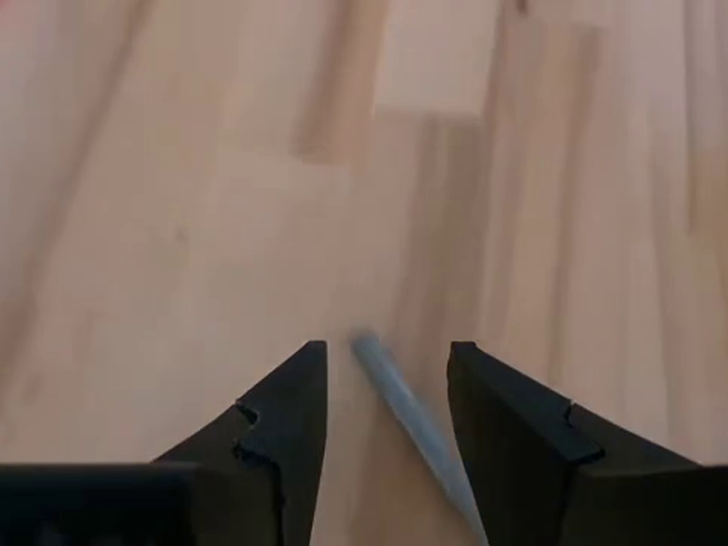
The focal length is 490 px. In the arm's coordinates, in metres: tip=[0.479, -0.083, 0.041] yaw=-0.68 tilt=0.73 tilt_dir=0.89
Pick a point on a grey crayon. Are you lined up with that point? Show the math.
Grey crayon: pixel (414, 428)
Spot straight below the gripper: (381, 387)
Offset right in the picture ~ 0.009 m
Offset up in the picture ~ -0.012 m
Picture right, in the arm's axes = (cos(yaw), sin(yaw)) = (cos(-0.68), sin(-0.68)) = (0.778, -0.629)
Picture up, in the arm's axes = (-sin(yaw), cos(yaw)) = (0.629, 0.778)
Move = offset right * picture right + offset up * picture up = 0.009 * (0.778, -0.629) + (-0.012) * (0.629, 0.778) = (-0.001, -0.015) m
New position = tip + move = (0.479, -0.083) + (-0.001, -0.015) = (0.478, -0.098) m
Distance to move = sqrt((-0.001)**2 + (-0.015)**2) = 0.015 m
Lined up (within 0.02 m)? 0.015 < 0.02, so yes
